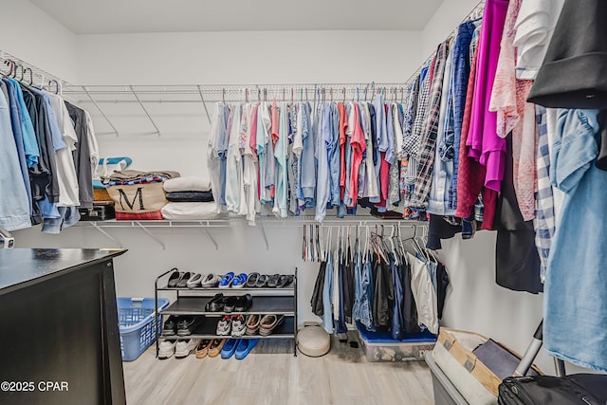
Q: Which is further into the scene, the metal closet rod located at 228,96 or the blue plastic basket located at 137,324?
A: metal closet rod
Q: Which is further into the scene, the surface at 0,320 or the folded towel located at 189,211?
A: folded towel located at 189,211
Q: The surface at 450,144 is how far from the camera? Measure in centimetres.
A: 100.7
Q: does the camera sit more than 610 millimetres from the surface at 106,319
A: yes
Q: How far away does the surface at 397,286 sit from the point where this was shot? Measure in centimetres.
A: 167.2
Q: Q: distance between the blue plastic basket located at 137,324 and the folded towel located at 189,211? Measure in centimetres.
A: 73.1
